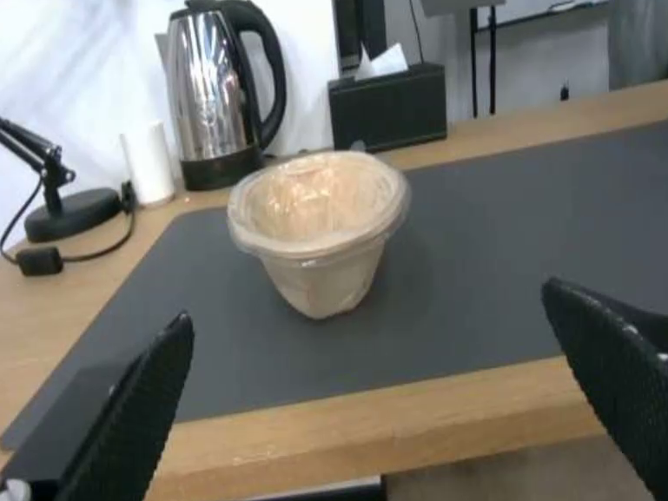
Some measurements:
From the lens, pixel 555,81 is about 2.701 meters away.
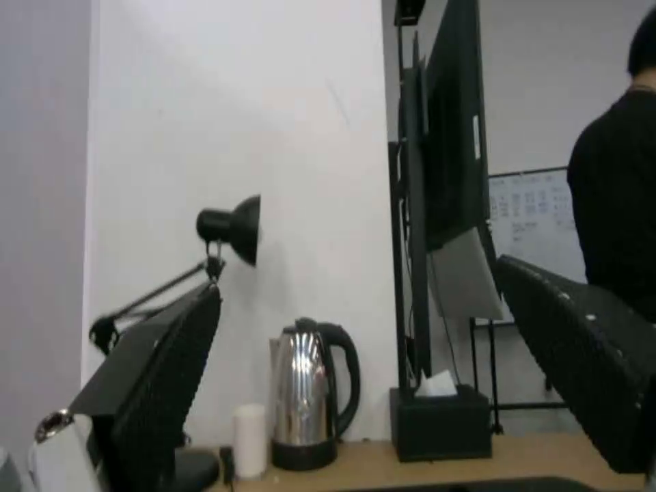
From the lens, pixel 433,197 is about 1.007 meters away.
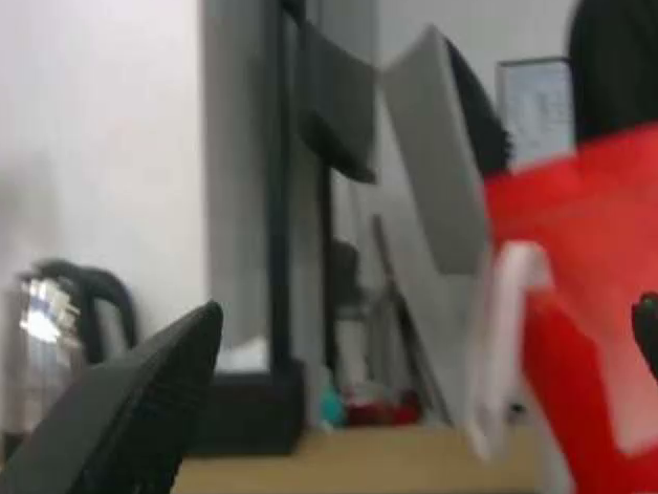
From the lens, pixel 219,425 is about 0.804 meters away.
